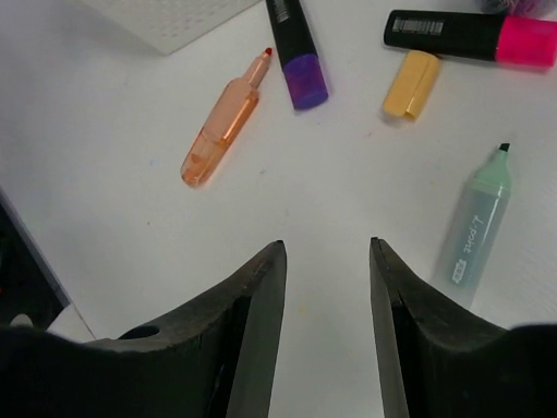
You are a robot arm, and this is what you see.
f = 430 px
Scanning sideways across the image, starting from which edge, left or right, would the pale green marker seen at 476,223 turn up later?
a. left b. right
a
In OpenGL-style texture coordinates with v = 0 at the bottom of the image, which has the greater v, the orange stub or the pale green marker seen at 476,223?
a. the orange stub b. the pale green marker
a
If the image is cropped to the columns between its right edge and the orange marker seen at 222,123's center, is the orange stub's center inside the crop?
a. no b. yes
b
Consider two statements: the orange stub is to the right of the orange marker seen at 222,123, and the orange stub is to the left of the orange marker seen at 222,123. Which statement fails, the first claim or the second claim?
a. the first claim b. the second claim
b
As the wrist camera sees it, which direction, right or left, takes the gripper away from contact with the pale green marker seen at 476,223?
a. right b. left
b
